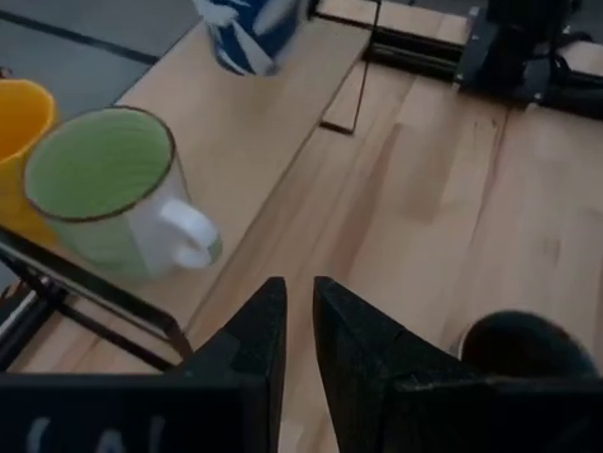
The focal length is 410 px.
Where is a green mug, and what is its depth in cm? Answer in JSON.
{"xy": [104, 181], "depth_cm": 27.2}
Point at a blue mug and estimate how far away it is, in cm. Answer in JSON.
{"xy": [252, 20], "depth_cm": 30.7}
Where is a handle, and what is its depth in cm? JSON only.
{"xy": [192, 261], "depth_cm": 27.2}
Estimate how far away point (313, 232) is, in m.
0.493
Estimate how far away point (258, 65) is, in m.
0.341
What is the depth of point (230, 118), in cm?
39.5
